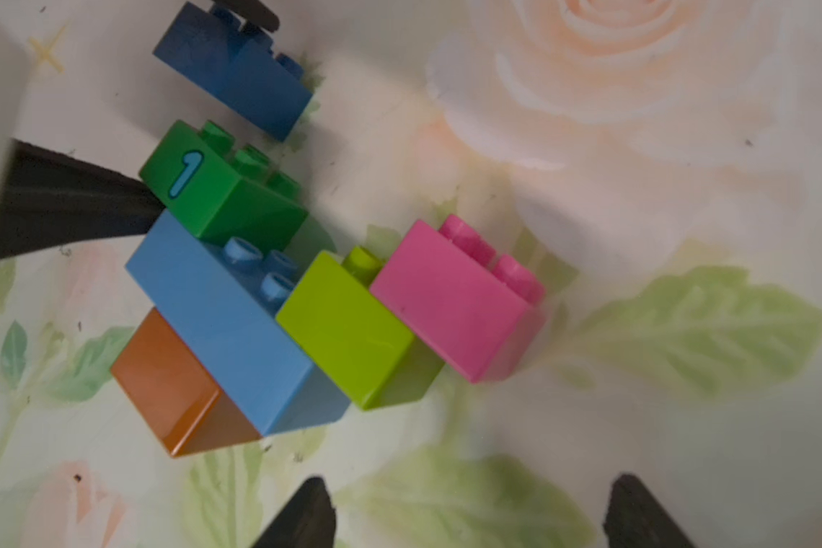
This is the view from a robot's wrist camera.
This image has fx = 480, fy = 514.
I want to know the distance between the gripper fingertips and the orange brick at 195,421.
approximately 7.3 centimeters

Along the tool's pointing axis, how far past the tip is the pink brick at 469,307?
approximately 2.4 centimeters

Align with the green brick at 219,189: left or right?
left

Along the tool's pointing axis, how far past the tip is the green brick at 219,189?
approximately 5.6 centimeters

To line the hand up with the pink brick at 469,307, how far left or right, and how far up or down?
left by 0.1 centimeters / up by 2.4 centimeters

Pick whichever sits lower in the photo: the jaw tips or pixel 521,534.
pixel 521,534

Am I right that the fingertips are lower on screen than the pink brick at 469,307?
yes

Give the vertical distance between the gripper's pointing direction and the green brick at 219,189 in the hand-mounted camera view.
up by 3.6 centimeters

